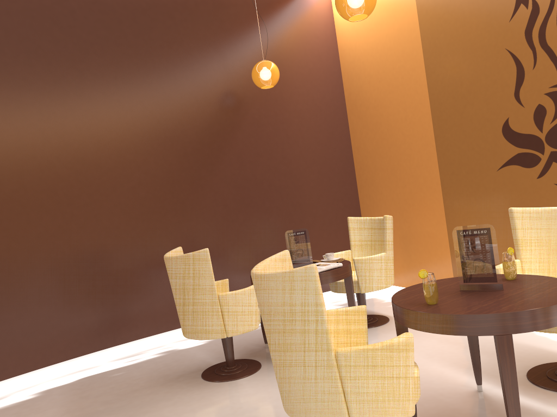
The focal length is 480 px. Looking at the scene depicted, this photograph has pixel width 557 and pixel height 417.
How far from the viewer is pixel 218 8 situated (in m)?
5.52

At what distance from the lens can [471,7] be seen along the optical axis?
13.6 feet

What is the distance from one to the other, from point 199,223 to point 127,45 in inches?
78.7

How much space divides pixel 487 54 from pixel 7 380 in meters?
4.97

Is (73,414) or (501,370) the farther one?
(73,414)

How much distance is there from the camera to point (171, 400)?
11.0ft

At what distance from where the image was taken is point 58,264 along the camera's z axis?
445cm

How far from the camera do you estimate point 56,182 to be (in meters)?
4.50

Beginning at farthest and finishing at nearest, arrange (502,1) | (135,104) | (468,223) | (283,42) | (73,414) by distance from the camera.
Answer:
1. (283,42)
2. (135,104)
3. (468,223)
4. (502,1)
5. (73,414)

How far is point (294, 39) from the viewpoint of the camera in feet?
19.4

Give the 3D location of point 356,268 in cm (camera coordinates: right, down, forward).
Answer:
(70, 54, 434)

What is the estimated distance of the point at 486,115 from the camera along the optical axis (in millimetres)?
4146

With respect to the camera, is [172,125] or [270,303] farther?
[172,125]

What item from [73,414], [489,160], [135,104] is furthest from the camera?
[135,104]

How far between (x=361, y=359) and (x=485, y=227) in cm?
105

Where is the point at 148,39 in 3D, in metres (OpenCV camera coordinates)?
(-1.37, -1.79, 5.11)

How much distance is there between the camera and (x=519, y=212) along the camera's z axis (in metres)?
3.19

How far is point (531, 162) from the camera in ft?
12.5

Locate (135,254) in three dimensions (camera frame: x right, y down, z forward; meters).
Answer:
(-1.45, 0.47, 4.88)

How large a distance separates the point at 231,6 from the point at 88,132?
88.8 inches

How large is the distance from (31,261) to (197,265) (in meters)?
1.85

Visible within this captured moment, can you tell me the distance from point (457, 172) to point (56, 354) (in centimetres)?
406

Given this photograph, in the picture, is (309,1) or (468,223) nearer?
(468,223)
